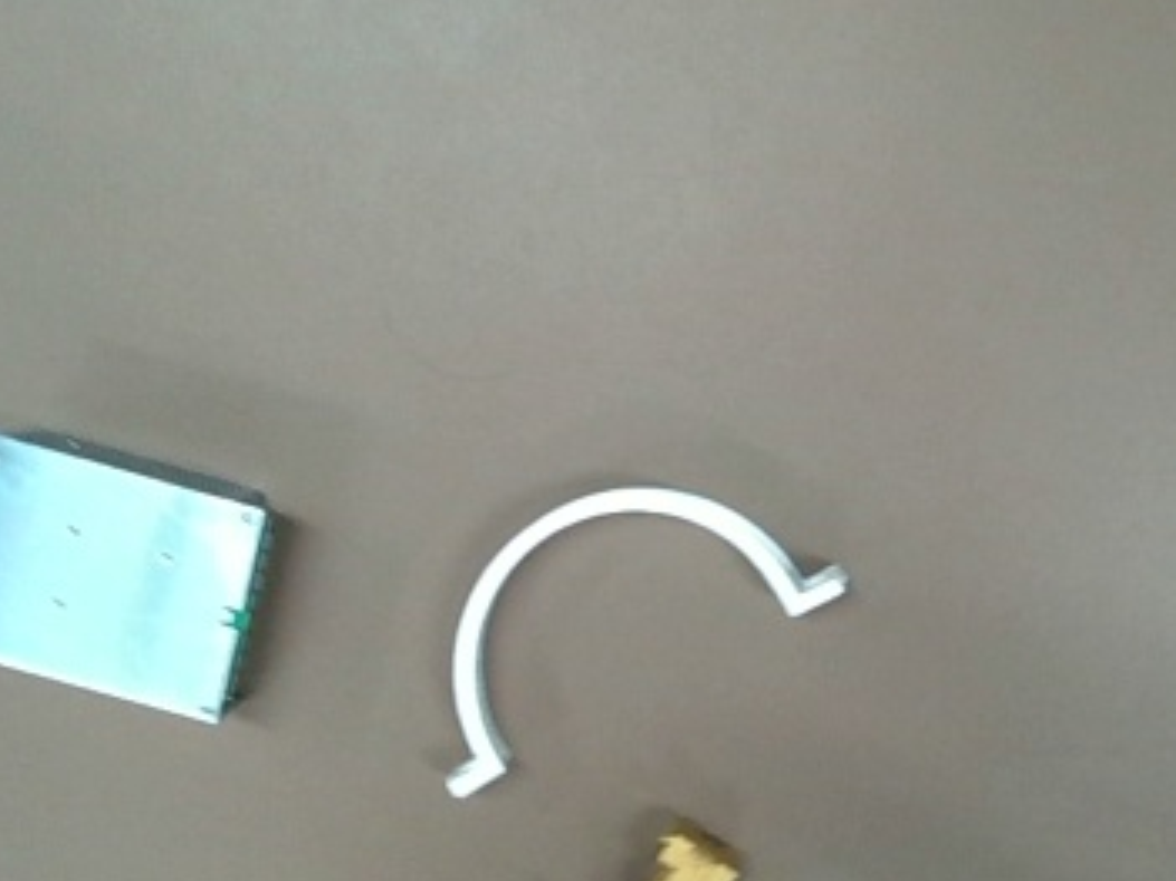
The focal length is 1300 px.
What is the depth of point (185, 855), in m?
0.612
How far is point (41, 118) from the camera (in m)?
0.569
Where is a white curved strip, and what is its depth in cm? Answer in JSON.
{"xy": [802, 591], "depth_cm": 57.2}
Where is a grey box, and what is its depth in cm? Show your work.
Position in the image: (102, 571)
Opposite edges: (71, 681), (132, 458)
Size in pixels = √((132 − 71)² + (681 − 458)²) = 231 px
Actual size ≈ 10.2 cm
Depth = focal length × actual size / size in pixels = 1300 × 10.2 / 231 = 57.4 cm
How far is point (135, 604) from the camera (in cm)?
56.2
